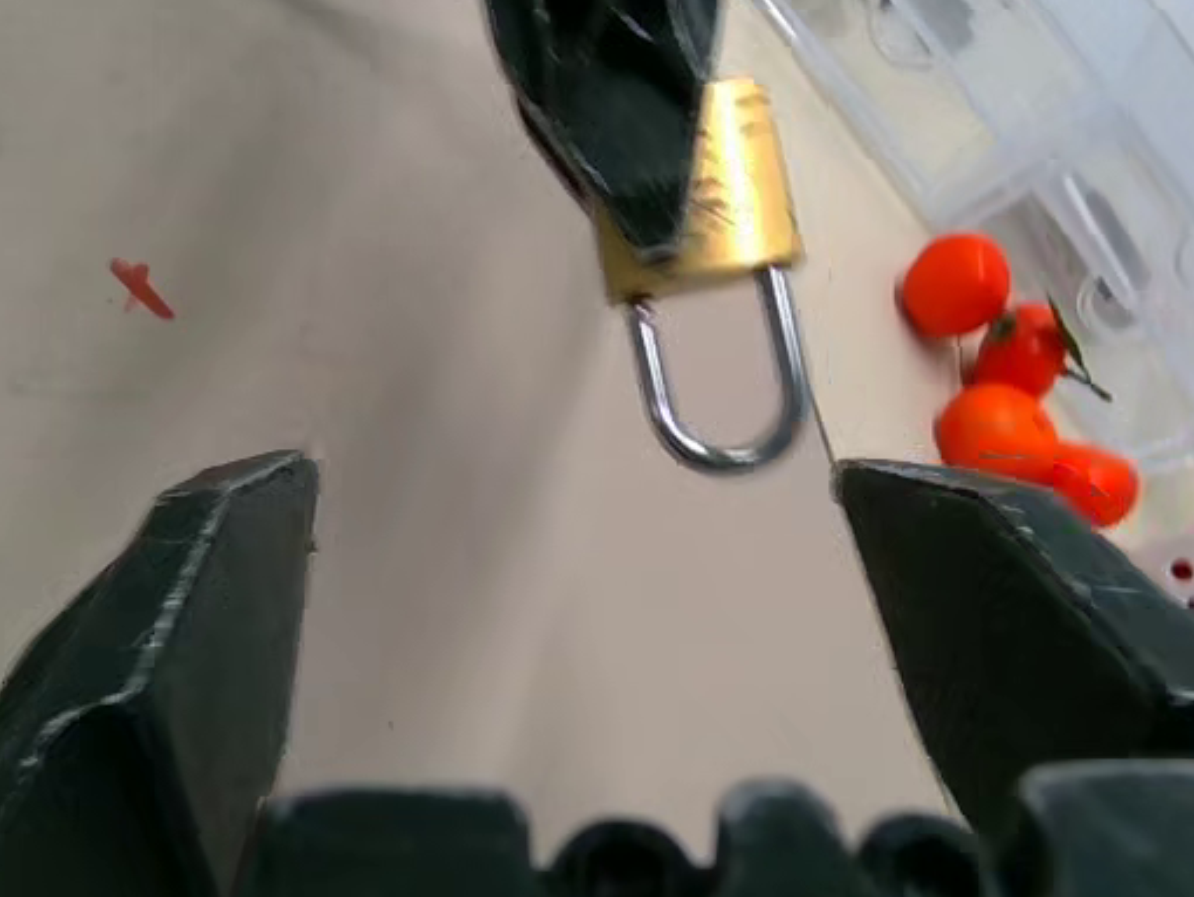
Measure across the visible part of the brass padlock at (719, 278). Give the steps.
True span ≈ 2.3 cm
Endpoints: (614, 302), (797, 262)
Span in pixels = √((797 − 614)² + (302 − 262)²) = 187 px
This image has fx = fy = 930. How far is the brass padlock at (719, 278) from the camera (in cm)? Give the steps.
Distance = focal length × true span ÷ span in pixels = 930 × 2.3 ÷ 187 = 11.4 cm
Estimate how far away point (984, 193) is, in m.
0.404
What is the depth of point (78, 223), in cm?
18.5
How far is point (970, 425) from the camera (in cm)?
34.5
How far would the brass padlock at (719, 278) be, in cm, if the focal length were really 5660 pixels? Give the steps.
Distance = focal length × true span ÷ span in pixels = 5660 × 2.3 ÷ 187 = 69.6 cm
